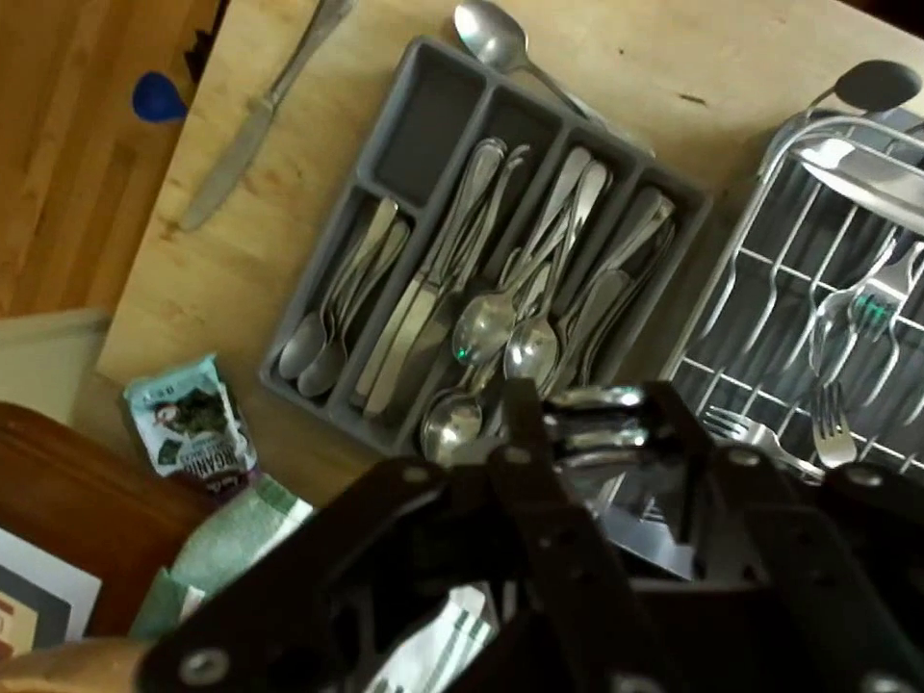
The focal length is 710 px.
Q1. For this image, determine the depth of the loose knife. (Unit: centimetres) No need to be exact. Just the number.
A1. 60

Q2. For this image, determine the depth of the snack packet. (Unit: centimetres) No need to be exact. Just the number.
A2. 61

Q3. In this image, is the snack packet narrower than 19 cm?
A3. Yes.

